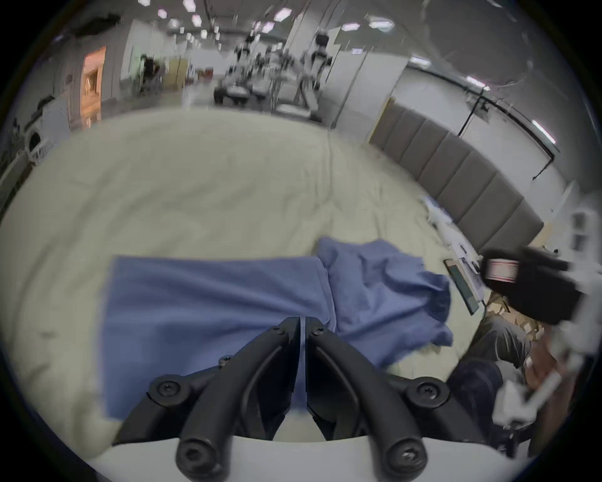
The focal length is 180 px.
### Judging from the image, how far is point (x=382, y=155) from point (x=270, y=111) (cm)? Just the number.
310.2

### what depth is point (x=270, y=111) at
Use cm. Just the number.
290.9

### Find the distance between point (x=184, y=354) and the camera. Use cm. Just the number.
10.8

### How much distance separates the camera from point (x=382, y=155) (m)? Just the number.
0.899

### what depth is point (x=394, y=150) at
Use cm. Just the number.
89.0

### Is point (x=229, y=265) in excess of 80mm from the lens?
yes

